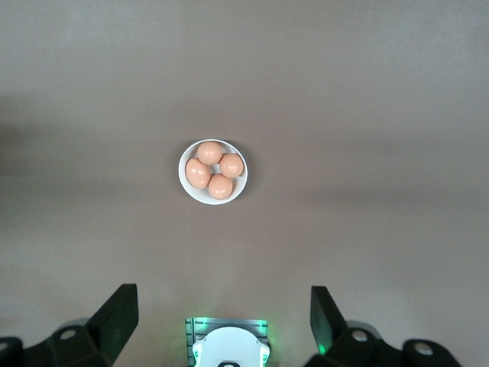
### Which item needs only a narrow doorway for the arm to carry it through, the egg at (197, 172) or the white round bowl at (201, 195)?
the egg

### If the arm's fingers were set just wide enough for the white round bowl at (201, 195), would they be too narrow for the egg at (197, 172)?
no

